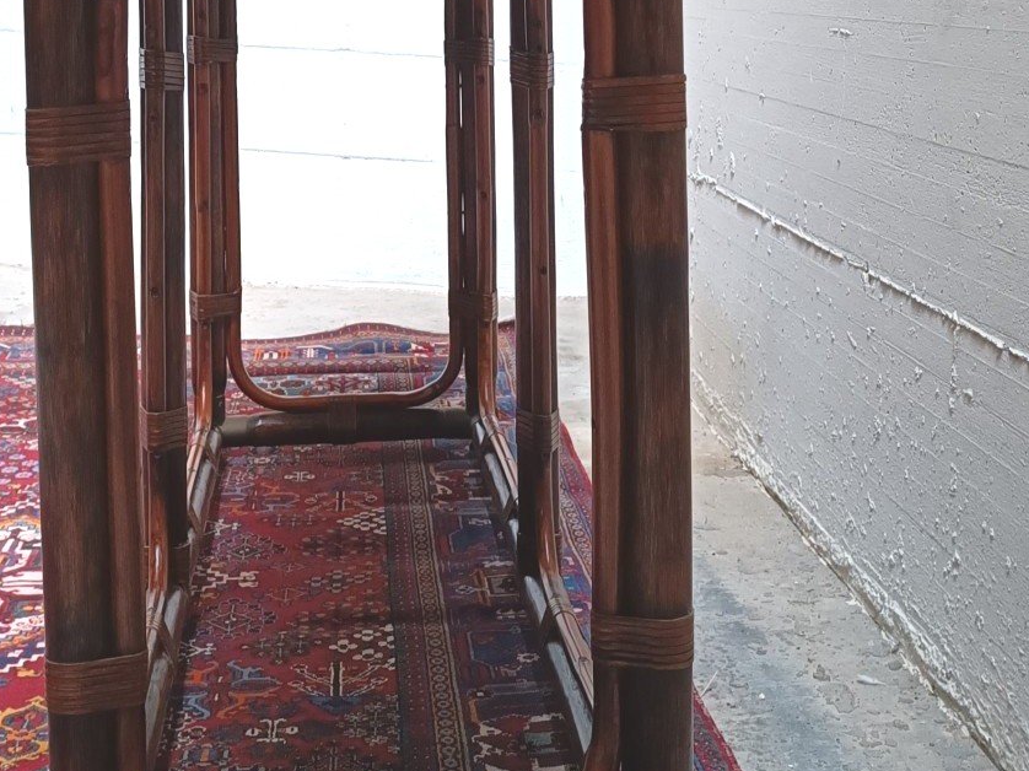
need distance the leather binding wrap @ (635, 103) to the spot at (995, 36)
(Unit: centimetres) Digits only.
=> 43
need distance the curved rattan loop @ (601, 376) to the spot at (95, 724)
(Unit: centimetres) Digits only.
=> 35
need distance the table leg @ (71, 394) to the spot at (661, 392)
(Unit: centimetres) Digits only.
=> 34
What distance separates the leather binding wrap @ (635, 103) from the camera (centimetres)? Digits only.
=> 136
